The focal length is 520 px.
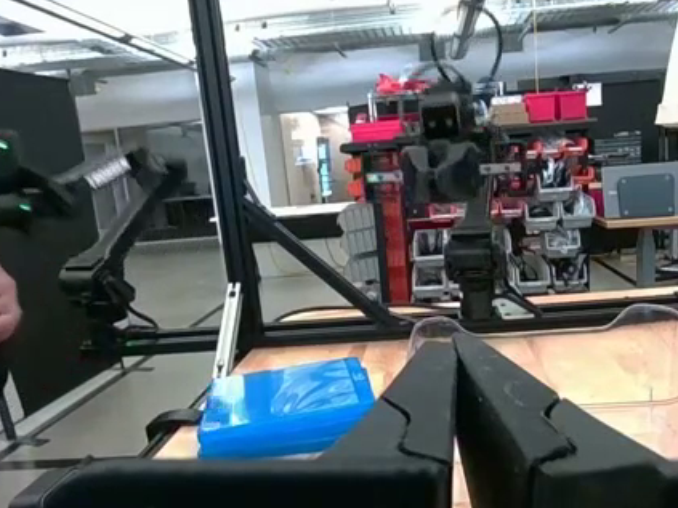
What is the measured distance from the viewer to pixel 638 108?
12.924 ft

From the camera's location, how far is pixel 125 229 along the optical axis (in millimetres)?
866

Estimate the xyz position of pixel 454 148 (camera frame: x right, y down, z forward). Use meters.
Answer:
(0.128, -0.116, 0.566)

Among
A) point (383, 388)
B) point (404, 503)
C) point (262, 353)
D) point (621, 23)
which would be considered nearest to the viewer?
point (404, 503)

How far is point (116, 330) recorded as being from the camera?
34.90 inches

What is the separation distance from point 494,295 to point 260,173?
4.934 metres

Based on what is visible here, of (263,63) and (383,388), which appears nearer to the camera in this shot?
(383,388)

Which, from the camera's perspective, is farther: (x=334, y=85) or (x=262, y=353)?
(x=334, y=85)

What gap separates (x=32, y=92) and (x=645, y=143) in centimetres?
414.0

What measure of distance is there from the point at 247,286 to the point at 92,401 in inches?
98.51

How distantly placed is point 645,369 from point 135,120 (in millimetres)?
5766

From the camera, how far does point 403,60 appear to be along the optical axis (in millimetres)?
5341

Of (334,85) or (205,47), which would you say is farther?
(334,85)

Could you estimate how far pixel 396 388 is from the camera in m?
0.078

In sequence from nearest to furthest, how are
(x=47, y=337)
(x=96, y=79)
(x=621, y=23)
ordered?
(x=47, y=337), (x=621, y=23), (x=96, y=79)

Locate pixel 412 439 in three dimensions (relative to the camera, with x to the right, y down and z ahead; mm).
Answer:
(9, 22, 62)

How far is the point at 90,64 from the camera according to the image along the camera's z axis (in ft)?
18.300

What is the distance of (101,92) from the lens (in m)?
5.625

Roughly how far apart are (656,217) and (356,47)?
3989 millimetres

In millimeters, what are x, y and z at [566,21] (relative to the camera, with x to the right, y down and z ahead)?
(2136, -2186, 4692)

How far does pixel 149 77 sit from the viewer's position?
5567mm

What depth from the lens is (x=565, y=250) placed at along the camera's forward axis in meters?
2.125

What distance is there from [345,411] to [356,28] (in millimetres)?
5193
